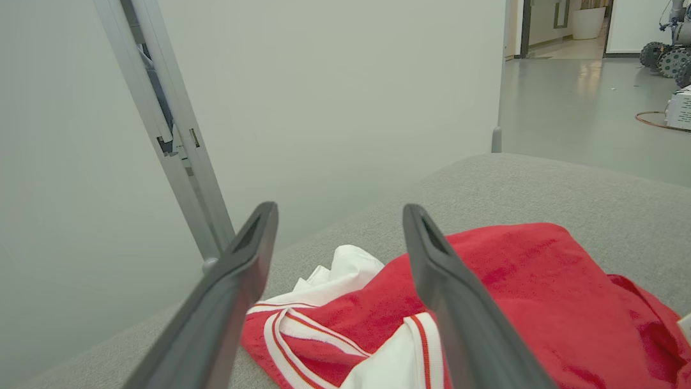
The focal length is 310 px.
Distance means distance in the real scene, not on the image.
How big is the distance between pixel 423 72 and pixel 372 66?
174mm

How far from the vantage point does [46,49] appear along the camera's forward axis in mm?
387

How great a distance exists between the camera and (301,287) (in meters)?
0.301

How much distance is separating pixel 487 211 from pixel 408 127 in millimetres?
470

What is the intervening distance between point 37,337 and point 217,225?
13.71 inches

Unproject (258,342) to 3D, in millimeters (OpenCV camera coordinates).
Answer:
(-71, 122, 249)

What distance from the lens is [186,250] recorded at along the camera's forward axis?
0.586 m

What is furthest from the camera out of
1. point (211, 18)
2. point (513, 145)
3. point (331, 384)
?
point (513, 145)

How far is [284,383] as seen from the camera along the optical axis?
0.219m

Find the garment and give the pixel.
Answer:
[511,309]

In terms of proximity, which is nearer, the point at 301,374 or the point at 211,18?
the point at 301,374

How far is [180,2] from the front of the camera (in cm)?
46.6

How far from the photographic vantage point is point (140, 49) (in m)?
0.456

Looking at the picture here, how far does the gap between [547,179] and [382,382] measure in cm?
44.2

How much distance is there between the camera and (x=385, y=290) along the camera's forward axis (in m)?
0.255

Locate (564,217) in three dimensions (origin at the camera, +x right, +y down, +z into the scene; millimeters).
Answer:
(264, 28, 385)

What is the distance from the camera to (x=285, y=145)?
64.6 centimetres

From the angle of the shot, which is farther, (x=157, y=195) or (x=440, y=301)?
(x=157, y=195)
